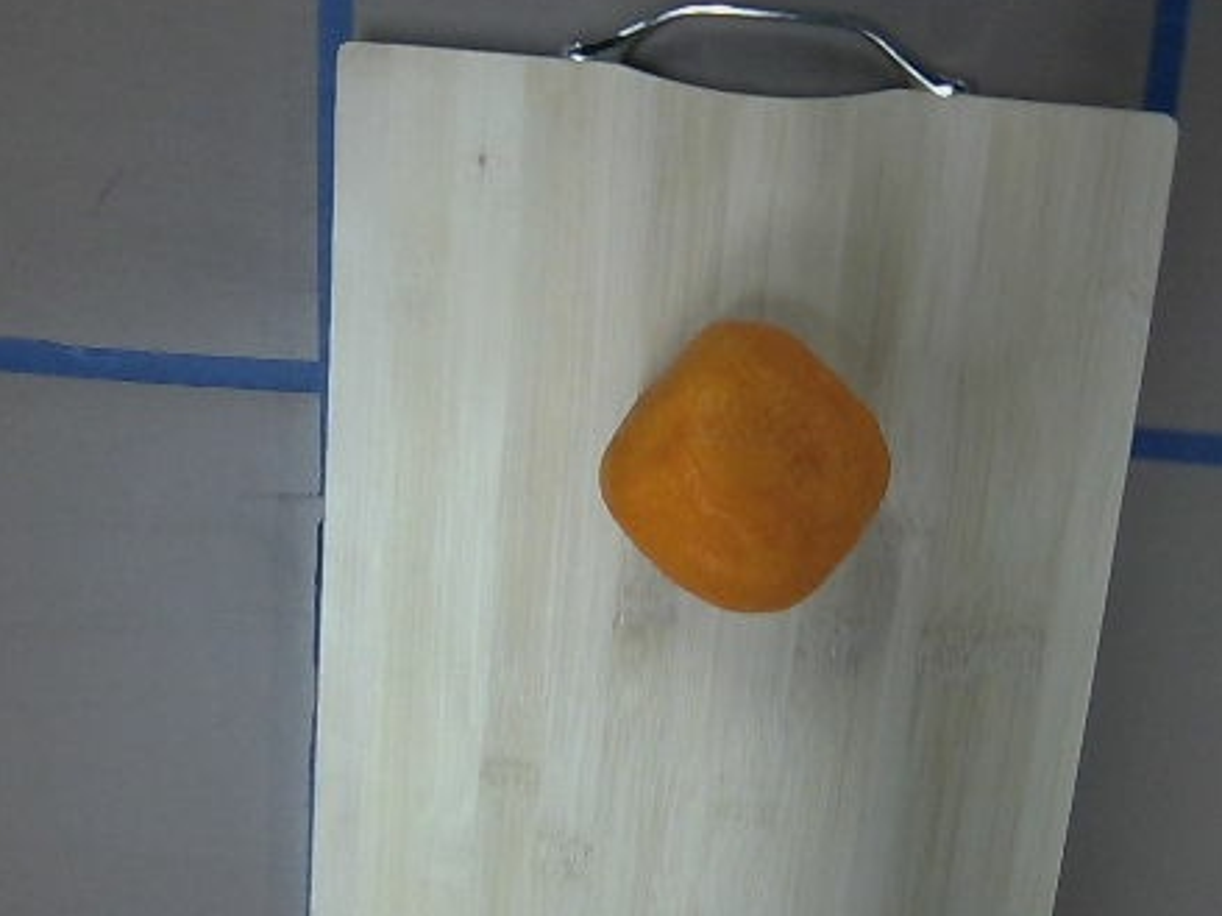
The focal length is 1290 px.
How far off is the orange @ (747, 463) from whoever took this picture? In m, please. Around 0.318m.
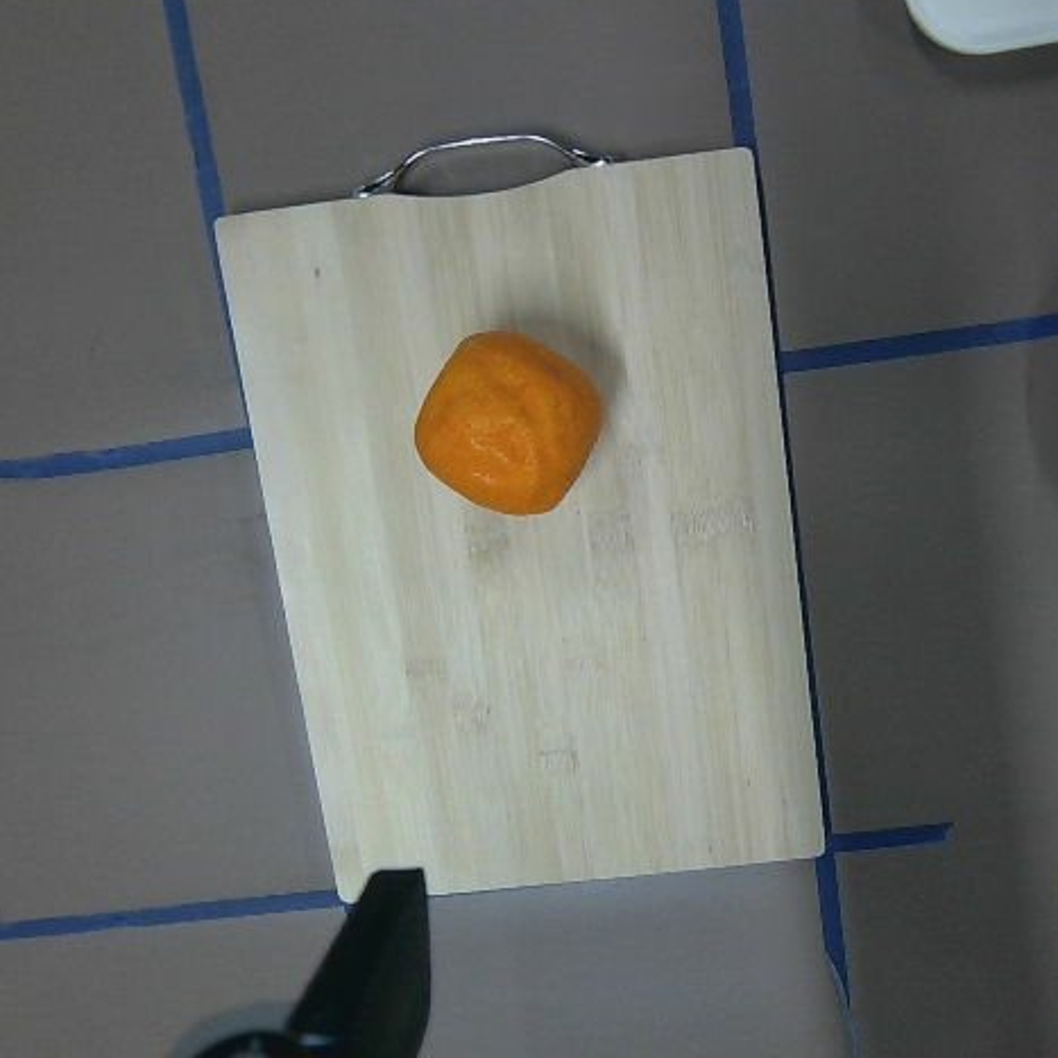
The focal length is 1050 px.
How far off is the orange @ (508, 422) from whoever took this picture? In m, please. Around 0.406m.
